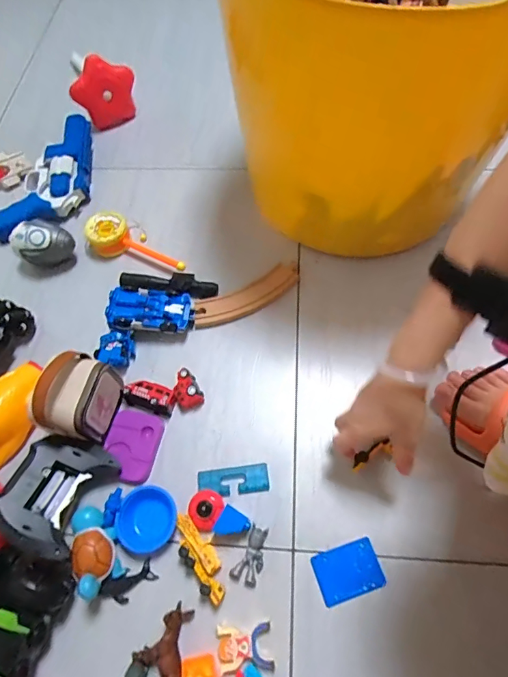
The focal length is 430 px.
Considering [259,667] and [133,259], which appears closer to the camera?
[259,667]

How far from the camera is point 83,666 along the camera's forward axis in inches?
17.09

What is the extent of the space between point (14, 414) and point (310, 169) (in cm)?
46.6

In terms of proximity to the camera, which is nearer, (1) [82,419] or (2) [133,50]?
(1) [82,419]

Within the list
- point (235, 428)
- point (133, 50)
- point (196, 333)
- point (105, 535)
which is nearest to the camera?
point (105, 535)

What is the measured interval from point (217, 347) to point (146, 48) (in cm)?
89.3

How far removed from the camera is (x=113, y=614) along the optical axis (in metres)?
0.455

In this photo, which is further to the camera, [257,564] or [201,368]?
[201,368]

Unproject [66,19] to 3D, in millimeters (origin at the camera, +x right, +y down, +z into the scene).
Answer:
(-460, -783, 1046)

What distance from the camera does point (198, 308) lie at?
61.1 centimetres

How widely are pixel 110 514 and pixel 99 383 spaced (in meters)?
0.150

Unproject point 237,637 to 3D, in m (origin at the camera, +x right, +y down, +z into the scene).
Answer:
(-0.017, 0.302, 0.432)

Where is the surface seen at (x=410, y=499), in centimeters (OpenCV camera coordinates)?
(18.1, 18.6, 49.3)

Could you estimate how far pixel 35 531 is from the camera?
17.68 inches

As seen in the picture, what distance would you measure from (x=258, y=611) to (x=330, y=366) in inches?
11.76

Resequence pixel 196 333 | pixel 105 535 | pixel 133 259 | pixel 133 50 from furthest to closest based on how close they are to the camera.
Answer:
pixel 133 50 → pixel 133 259 → pixel 196 333 → pixel 105 535

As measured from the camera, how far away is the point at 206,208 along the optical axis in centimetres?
77.9

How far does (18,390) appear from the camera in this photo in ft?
1.764

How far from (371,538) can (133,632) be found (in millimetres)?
273

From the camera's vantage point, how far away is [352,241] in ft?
1.977

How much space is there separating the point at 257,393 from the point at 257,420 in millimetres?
36

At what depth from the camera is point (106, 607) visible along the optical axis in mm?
459

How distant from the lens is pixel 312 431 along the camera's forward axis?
532mm
